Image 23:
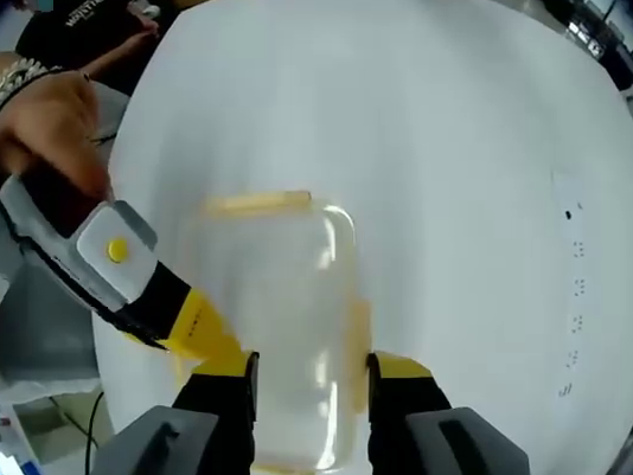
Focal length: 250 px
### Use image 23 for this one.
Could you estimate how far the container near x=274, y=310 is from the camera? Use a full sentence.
From where the picture was taken, the container near x=274, y=310 is about 19.7 centimetres away.

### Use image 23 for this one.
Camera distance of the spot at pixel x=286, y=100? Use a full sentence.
The camera sees the spot at pixel x=286, y=100 at a depth of 23.0 centimetres.

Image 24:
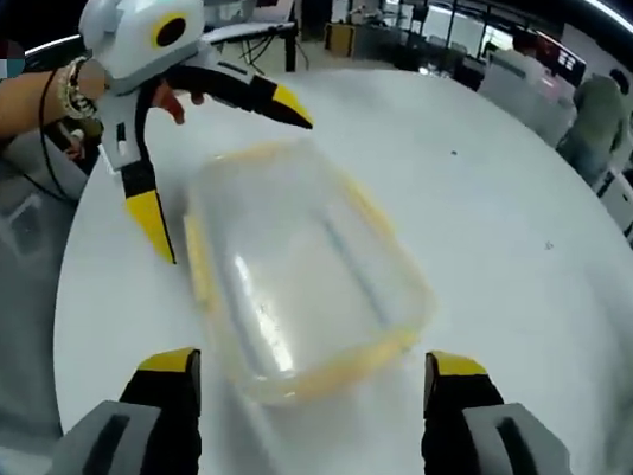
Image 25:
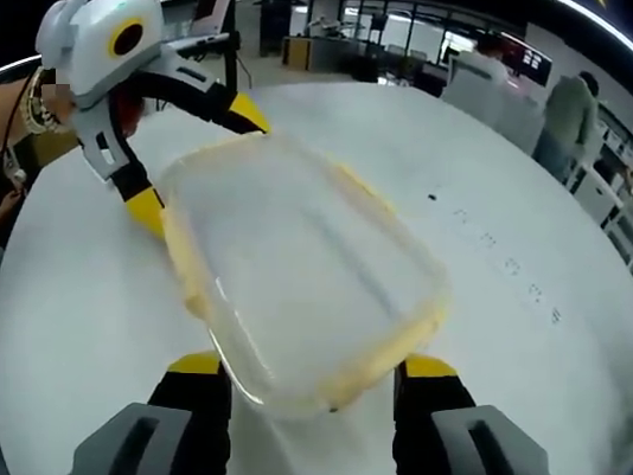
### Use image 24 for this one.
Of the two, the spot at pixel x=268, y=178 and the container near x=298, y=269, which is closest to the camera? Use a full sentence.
Depth-wise, of the spot at pixel x=268, y=178 and the container near x=298, y=269, the nearer is the container near x=298, y=269.

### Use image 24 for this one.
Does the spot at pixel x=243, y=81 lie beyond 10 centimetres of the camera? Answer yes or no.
yes

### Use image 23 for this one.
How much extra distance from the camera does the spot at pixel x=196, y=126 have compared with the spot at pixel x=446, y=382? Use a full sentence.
The extra depth of the spot at pixel x=196, y=126 over the spot at pixel x=446, y=382 is 7.1 centimetres.

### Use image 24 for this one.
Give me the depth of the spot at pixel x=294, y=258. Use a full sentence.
The depth at the spot at pixel x=294, y=258 is 21.3 centimetres.

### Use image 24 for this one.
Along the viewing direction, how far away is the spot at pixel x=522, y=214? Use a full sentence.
The depth at the spot at pixel x=522, y=214 is 27.3 centimetres.

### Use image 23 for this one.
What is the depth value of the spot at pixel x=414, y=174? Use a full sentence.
The spot at pixel x=414, y=174 has a depth from the camera of 20.1 centimetres.

